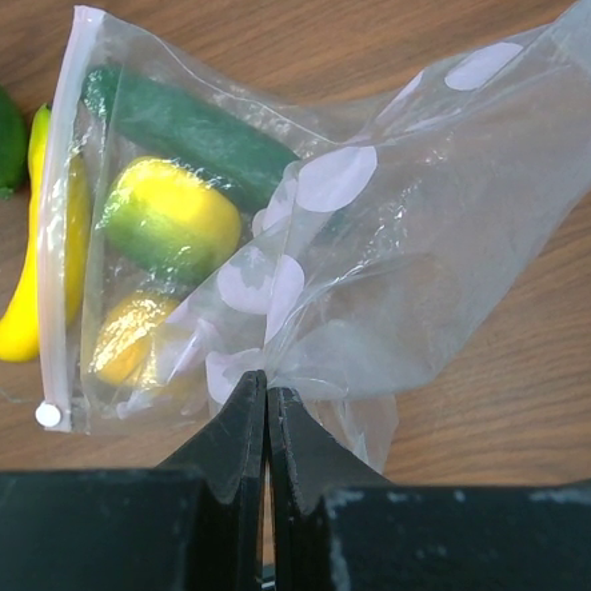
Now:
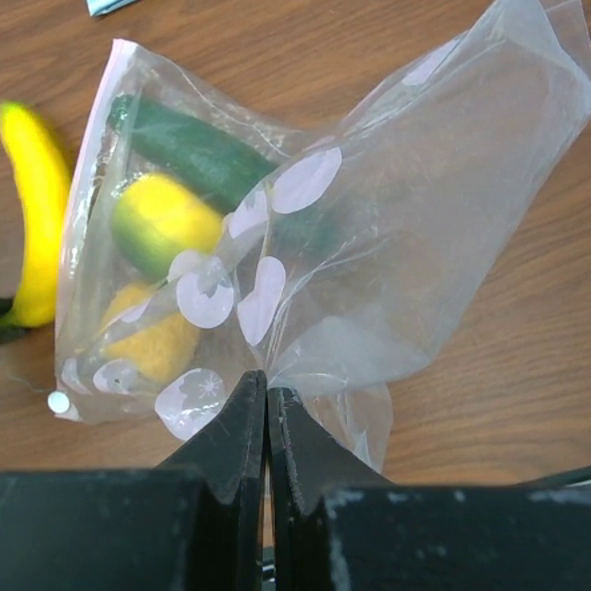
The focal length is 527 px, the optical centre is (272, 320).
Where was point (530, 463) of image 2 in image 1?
[549, 470]
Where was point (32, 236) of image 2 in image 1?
moved
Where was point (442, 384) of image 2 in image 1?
[455, 388]
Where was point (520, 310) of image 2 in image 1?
[539, 306]
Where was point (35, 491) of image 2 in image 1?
on the gripper
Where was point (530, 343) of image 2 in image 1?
[549, 342]
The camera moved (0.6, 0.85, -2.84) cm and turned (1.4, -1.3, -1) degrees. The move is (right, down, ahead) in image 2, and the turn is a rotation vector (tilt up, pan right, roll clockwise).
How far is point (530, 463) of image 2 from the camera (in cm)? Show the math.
Same point in image 1: (549, 470)
Lens distortion: small
With the camera's turn undone = (549, 470) rotated by (-1.4, 1.3, 1) degrees = (564, 491)
Parallax in x = 564 − 530 = 34 px
Pixels from centre = 564 − 272 = 292 px
Depth = (focal length × move right − pixels from centre × move ahead) ÷ parallax = (527 × 0.6 − 292 × (-2.84)) ÷ 34 = (316.2 − (-829.28)) ÷ 34 = 1145.48 ÷ 34 = 33.7 cm
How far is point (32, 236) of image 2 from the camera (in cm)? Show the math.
Same point in image 1: it moved, so can't triangulate
Depth by eye ≈ 32.7 cm
